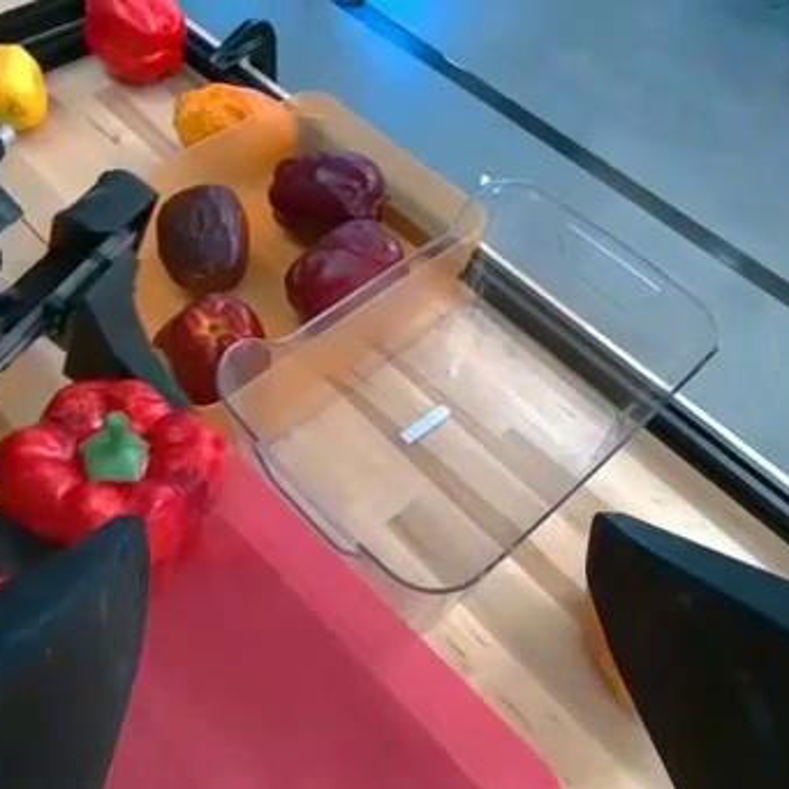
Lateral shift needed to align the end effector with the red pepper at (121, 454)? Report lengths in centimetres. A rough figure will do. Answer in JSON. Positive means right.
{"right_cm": -7}
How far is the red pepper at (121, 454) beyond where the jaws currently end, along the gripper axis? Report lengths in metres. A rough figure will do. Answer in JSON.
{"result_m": 0.12}
